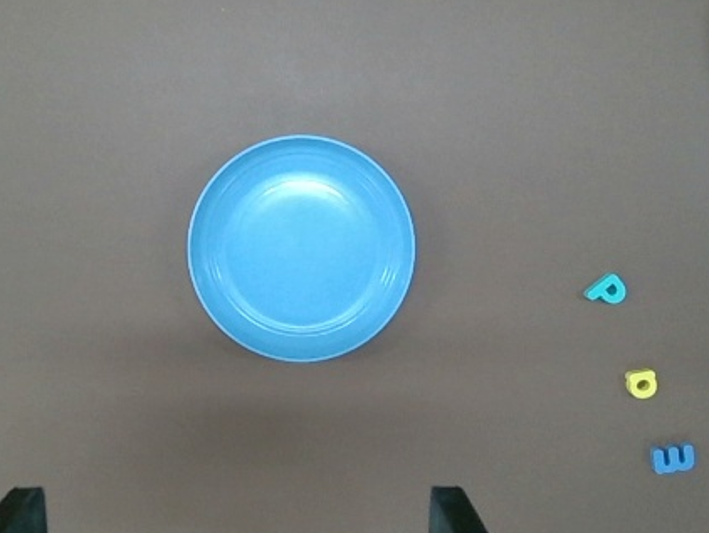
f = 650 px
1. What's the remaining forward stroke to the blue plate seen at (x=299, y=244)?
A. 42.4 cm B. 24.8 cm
A
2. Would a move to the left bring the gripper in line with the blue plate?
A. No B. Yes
A
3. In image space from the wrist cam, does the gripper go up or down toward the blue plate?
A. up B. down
A
